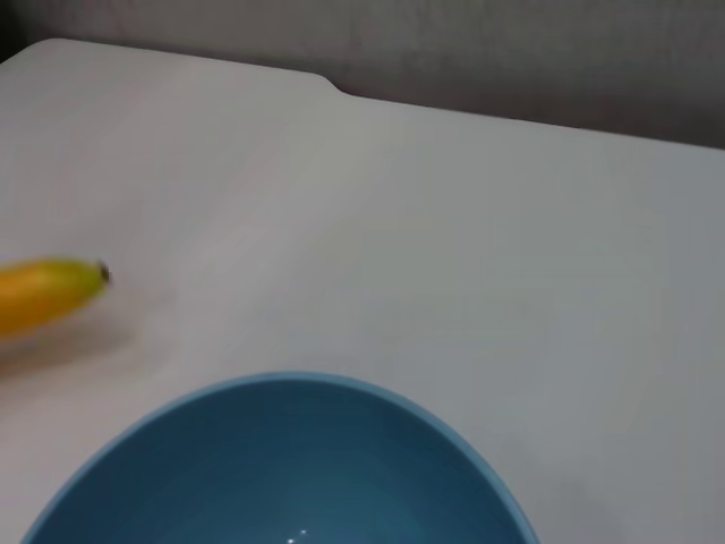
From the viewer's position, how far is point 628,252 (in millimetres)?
388

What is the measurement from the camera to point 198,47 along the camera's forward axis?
677mm

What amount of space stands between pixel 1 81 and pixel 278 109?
13.34 inches

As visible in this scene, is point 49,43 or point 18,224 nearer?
point 18,224

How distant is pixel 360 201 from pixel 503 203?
9.5 cm

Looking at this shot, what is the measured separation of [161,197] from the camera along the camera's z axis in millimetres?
506

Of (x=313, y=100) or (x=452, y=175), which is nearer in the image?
(x=452, y=175)

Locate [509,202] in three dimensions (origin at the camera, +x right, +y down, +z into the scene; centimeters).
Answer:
(8.9, -4.5, 43.7)

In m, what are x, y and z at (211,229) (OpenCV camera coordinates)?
(-0.108, -0.030, 0.467)

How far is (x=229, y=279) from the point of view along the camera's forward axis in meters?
0.425

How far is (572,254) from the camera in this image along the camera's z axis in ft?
1.290

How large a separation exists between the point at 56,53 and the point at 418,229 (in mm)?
525

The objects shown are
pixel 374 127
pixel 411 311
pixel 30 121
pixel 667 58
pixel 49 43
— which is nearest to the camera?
pixel 411 311

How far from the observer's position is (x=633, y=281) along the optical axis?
0.370 metres

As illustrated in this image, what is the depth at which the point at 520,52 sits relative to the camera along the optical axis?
50.2cm

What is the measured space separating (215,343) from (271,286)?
0.166 ft

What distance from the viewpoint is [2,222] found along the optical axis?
1.688 feet

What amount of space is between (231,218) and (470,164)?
16.9 centimetres

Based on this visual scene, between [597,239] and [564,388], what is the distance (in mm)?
110

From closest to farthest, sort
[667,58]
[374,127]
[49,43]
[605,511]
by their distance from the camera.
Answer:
[605,511], [667,58], [374,127], [49,43]

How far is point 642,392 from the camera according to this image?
1.047 ft

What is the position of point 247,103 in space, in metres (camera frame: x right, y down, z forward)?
(-0.106, -0.146, 0.593)

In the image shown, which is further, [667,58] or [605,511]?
[667,58]
